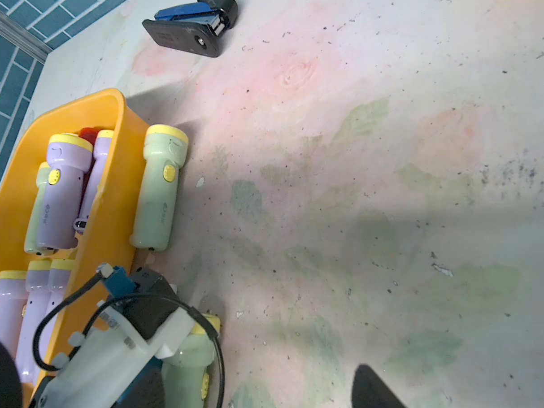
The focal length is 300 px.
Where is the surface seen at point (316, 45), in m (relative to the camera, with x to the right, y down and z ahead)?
(0.043, -0.147, 0.307)

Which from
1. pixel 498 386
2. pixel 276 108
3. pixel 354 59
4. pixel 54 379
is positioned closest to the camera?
pixel 54 379

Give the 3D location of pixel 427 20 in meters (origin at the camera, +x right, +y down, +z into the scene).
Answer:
(0.126, -0.140, 0.260)

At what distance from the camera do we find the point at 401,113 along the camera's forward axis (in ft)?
0.800

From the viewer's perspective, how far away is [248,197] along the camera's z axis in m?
0.285

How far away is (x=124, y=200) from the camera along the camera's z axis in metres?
0.294

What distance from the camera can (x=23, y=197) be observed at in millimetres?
396

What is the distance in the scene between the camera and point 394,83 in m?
0.254

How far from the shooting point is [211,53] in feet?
1.227

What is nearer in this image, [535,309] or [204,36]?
[535,309]

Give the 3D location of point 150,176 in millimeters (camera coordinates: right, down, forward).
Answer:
(-125, -26, 302)

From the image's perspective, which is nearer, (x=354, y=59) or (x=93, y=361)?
(x=93, y=361)

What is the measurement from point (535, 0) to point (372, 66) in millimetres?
108

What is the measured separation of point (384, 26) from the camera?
10.93 inches

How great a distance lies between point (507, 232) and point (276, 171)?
0.550 feet

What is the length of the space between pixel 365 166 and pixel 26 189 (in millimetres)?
447

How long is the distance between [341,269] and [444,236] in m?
0.068

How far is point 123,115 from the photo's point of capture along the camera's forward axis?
303 millimetres

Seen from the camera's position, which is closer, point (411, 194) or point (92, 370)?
point (92, 370)

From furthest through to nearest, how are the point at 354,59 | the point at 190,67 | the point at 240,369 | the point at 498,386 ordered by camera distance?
the point at 190,67 → the point at 354,59 → the point at 240,369 → the point at 498,386

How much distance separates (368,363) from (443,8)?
261 mm

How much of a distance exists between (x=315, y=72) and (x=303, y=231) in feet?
0.484

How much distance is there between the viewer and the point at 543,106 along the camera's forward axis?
0.203 m
